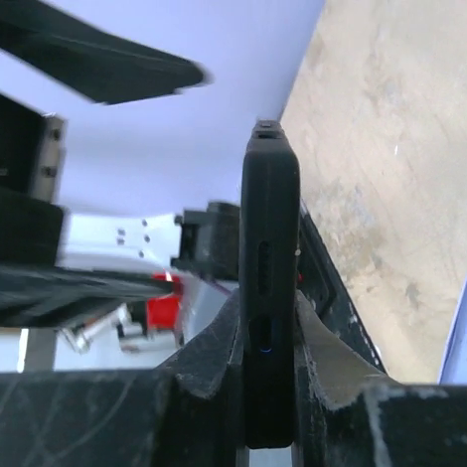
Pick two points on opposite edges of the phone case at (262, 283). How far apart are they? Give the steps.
Physical size ≈ 1.2 cm
Edges: (240, 283), (295, 285)
Size in the image = √((295 − 240)² + (285 − 283)²) = 55 px
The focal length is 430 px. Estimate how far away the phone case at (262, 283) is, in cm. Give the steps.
Depth = focal length × physical size ÷ size in the image = 430 × 1.2 ÷ 55 = 9.4 cm
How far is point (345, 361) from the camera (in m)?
0.089
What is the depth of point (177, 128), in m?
0.721
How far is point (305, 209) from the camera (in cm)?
55.4
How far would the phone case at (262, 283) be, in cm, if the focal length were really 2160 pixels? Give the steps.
Depth = focal length × physical size ÷ size in the image = 2160 × 1.2 ÷ 55 = 47.1 cm
